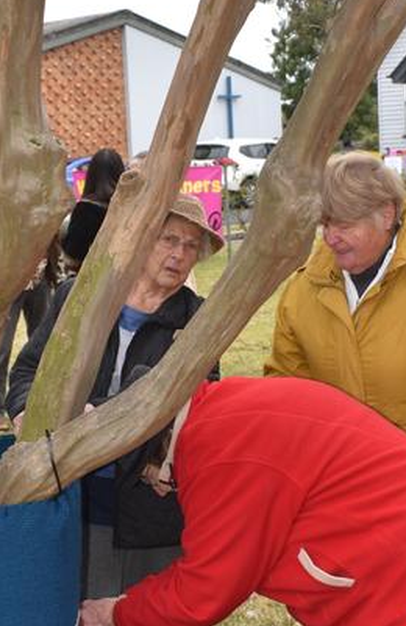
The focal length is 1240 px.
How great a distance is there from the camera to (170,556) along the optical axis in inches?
141

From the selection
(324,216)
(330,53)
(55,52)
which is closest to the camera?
(330,53)

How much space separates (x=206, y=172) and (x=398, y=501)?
13.6m

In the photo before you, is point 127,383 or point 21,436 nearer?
point 21,436

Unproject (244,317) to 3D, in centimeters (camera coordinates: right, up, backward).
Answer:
(9, -1, -264)

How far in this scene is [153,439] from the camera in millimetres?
2782

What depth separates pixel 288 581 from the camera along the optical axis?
8.81 ft

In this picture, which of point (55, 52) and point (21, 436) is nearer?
point (21, 436)

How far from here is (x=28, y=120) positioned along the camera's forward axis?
2407 mm

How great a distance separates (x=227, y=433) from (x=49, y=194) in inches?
24.7

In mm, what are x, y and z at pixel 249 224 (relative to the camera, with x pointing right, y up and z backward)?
(99, 193, -2696)

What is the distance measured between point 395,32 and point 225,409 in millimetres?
849

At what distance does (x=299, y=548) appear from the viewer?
2645mm

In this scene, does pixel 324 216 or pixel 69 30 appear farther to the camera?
pixel 69 30

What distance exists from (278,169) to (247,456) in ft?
1.95

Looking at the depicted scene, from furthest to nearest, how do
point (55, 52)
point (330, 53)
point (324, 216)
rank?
point (55, 52), point (324, 216), point (330, 53)

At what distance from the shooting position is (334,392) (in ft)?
9.04

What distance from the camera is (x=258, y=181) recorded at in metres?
2.71

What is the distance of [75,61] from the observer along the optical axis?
28.5 m

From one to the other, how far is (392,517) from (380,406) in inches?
35.2

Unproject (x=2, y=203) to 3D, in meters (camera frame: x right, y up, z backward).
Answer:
(-0.39, 0.21, -2.39)

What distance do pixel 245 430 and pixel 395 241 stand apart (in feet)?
3.19

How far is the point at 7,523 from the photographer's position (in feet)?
8.31
